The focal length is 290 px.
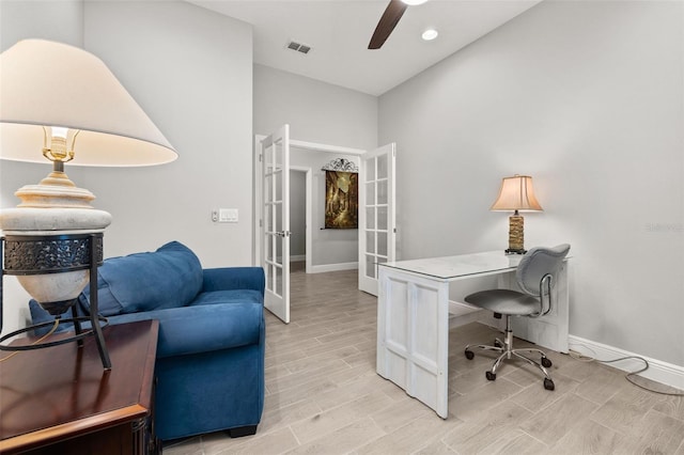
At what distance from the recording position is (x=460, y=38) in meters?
3.04

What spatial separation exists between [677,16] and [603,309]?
2.00m

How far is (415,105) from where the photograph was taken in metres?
3.83

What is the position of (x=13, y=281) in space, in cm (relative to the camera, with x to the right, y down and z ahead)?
(-130, 21, 115)

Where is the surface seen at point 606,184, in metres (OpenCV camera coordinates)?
(1.97, -0.32, 2.15)

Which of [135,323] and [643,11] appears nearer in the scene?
[135,323]

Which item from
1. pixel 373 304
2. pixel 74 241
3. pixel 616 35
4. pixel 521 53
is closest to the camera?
pixel 74 241

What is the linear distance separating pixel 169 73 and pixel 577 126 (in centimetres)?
345

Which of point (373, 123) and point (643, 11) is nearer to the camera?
point (643, 11)

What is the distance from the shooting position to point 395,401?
67.5 inches

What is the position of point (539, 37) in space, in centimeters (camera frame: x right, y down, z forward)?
(173, -167, 254)

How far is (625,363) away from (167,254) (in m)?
3.15

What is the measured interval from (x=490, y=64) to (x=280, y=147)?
7.61 feet

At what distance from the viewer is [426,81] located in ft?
12.0

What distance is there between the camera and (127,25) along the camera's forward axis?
7.88ft

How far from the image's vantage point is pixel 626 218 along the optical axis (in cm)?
205

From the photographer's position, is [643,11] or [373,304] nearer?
[643,11]

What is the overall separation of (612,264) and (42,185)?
3.12 metres

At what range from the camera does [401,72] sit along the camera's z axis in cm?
375

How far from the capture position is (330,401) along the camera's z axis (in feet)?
5.59

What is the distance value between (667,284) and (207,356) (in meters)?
2.81

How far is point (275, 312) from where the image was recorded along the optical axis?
10.5 feet

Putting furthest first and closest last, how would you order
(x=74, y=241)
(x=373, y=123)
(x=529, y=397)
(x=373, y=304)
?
(x=373, y=123) → (x=373, y=304) → (x=529, y=397) → (x=74, y=241)
